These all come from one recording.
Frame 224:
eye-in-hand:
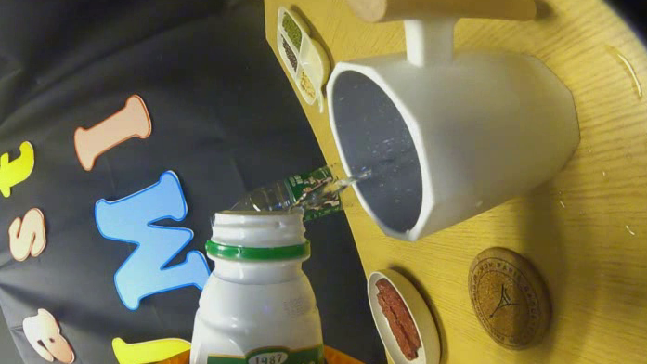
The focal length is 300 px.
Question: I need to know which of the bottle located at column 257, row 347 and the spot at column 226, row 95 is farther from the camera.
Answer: the spot at column 226, row 95

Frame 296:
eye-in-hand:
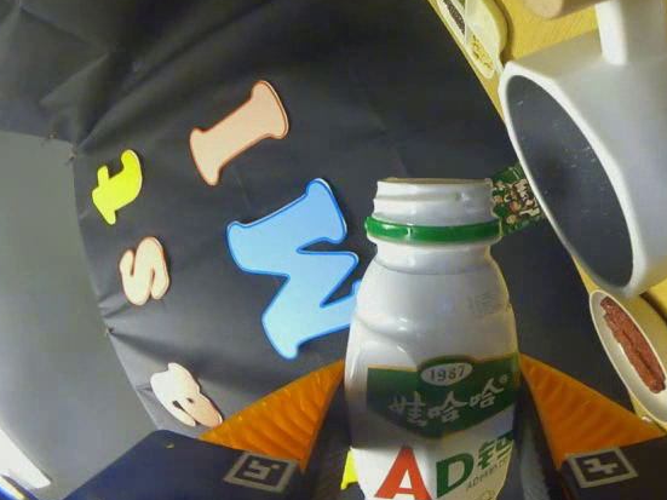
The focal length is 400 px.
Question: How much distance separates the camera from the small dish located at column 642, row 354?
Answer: roughly 321 mm

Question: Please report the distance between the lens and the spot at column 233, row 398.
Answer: roughly 953 mm

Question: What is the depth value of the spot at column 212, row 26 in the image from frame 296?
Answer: roughly 862 mm

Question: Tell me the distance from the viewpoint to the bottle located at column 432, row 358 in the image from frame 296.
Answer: roughly 97 mm

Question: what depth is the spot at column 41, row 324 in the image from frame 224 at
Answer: roughly 575 mm

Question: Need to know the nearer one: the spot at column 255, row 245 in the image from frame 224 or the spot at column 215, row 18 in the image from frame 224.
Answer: the spot at column 255, row 245 in the image from frame 224

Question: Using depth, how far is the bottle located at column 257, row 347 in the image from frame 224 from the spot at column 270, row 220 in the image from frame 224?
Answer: roughly 49 mm

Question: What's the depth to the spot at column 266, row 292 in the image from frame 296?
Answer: roughly 895 mm

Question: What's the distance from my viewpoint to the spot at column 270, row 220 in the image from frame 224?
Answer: roughly 99 mm

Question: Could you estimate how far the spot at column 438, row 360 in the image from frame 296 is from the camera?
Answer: roughly 97 mm

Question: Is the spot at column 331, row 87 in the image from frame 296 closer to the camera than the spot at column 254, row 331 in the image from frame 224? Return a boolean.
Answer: false

